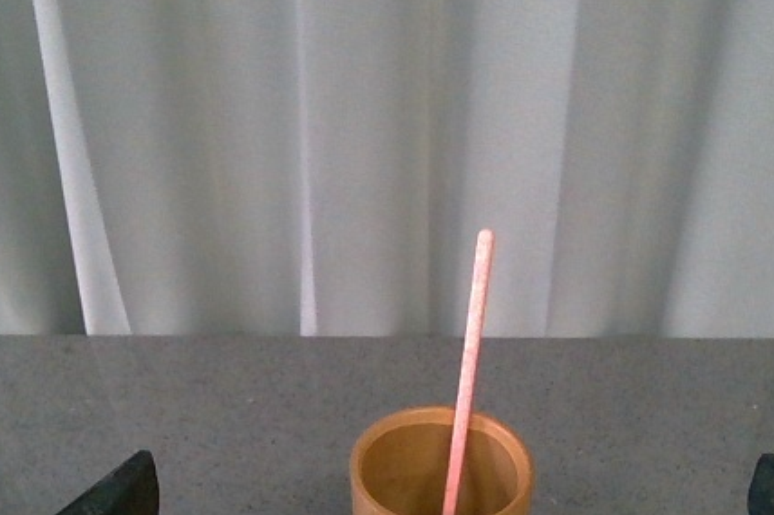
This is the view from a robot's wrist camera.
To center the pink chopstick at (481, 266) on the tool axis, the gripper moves 3.9 centimetres right and 8.4 centimetres down.
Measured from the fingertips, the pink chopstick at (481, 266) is 25.1 centimetres away.
